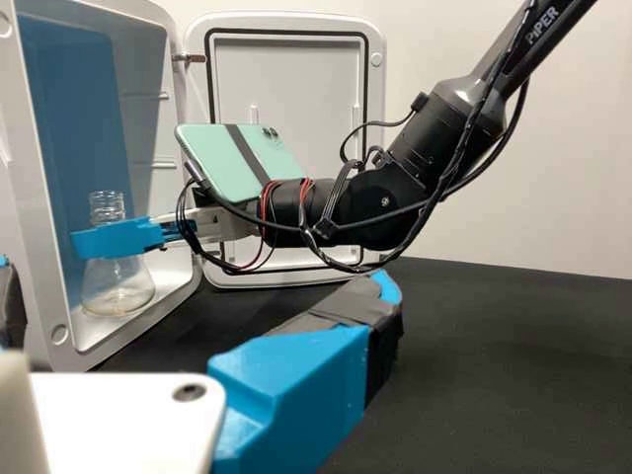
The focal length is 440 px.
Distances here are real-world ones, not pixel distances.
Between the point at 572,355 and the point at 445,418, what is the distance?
7.42 inches

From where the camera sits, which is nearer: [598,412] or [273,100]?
[598,412]

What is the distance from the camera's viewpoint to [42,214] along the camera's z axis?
1.229 ft

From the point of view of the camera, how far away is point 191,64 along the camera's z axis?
1.776 ft

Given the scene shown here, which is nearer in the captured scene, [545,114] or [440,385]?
[440,385]

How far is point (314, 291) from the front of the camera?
626 mm

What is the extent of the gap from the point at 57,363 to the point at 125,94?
0.33 m

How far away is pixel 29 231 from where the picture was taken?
0.36m

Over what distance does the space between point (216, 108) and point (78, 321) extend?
297 millimetres

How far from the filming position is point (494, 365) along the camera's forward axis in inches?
17.72

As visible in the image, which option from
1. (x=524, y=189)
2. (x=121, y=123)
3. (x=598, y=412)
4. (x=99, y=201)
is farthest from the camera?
(x=524, y=189)

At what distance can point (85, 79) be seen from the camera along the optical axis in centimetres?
55.5

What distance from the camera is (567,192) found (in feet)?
2.18

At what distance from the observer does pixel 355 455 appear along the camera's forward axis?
1.108ft

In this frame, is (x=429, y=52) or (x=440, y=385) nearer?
(x=440, y=385)

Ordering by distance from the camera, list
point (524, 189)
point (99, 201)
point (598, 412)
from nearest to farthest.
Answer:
point (598, 412) → point (99, 201) → point (524, 189)

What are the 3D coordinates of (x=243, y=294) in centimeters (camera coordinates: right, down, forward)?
(-9.9, 7.9, 62.0)

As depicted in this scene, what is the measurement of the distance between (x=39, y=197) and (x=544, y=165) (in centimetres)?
64.3

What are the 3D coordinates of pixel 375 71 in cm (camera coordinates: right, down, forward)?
(8.1, -21.8, 57.9)

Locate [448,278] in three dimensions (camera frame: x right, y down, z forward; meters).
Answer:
(0.204, 0.061, 0.668)

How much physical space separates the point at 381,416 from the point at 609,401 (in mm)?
206

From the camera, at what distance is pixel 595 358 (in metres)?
0.46

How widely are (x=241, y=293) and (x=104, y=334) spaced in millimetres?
201
